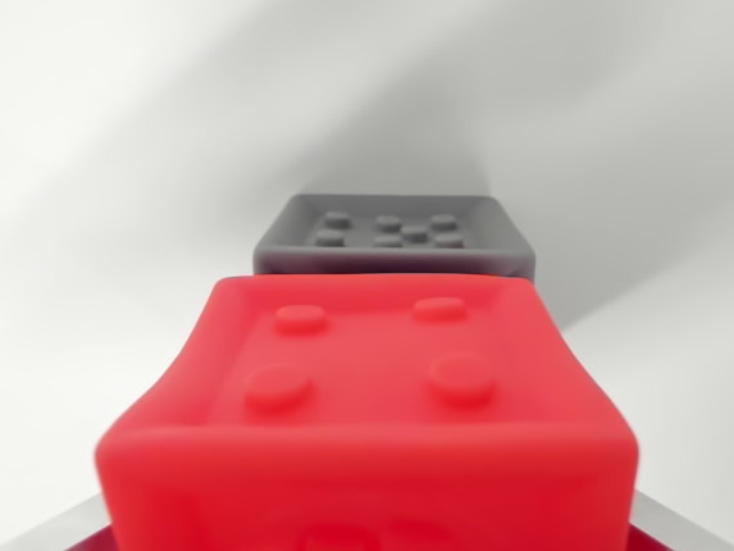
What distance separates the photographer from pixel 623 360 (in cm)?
18.4

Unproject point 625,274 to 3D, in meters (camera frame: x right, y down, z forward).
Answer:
(0.071, 0.000, 0.176)

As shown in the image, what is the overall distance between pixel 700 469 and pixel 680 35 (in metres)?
0.125

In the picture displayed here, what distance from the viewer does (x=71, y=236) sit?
0.590ft

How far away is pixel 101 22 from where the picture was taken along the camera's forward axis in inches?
6.38

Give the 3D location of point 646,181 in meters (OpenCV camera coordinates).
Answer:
(0.073, -0.025, 0.168)

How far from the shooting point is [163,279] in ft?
0.599

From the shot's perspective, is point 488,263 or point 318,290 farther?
point 488,263

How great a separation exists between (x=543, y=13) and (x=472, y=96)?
0.083 ft

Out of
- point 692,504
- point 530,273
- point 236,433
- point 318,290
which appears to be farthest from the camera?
point 692,504

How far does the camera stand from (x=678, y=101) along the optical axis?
161 millimetres

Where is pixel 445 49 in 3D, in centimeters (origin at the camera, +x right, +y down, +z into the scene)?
(1.9, -5.6, 16.0)

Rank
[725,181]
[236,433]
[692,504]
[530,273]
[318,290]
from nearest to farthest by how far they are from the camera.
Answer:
[236,433], [318,290], [530,273], [725,181], [692,504]

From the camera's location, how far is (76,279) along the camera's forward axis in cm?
18.4

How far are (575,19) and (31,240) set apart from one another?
0.501 feet

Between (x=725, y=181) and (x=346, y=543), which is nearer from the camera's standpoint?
(x=346, y=543)

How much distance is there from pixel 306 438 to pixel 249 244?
0.117 m

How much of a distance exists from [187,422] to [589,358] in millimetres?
141

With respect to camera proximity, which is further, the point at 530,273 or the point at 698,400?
the point at 698,400

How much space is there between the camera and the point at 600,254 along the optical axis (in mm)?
174

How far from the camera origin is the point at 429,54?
16.0cm

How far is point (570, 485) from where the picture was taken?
0.219 ft
